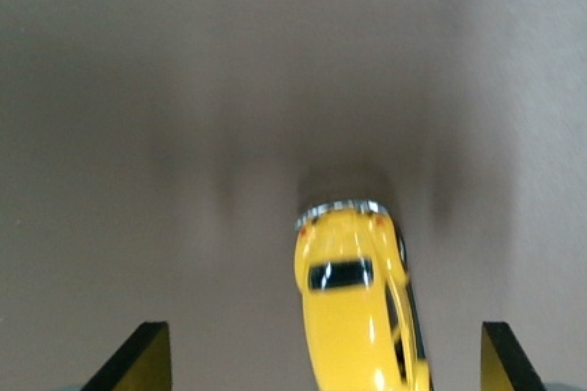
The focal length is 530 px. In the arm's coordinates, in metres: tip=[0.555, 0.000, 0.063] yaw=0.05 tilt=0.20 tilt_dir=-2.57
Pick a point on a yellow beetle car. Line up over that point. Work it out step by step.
Yellow beetle car: pixel (366, 350)
Going straight down, the gripper lands at: (350, 277)
Gap right in the image ~ 0.006 m
Gap up in the image ~ -0.029 m
Image right, in the arm's axes = (cos(yaw), sin(yaw)) = (cos(0.05), sin(0.05)) = (0.999, 0.050)
Image up, in the arm's axes = (-sin(yaw), cos(yaw)) = (-0.050, 0.999)
Move = gap right * image right + gap up * image up = 0.006 * (0.999, 0.050) + (-0.029) * (-0.050, 0.999) = (0.007, -0.029) m
New position = tip + move = (0.555, 0.000) + (0.007, -0.029) = (0.562, -0.029) m
Distance to move = sqrt(0.007**2 + (-0.029)**2) = 0.030 m
Lined up before the move (within 0.02 m)? 0.030 >= 0.02, so no
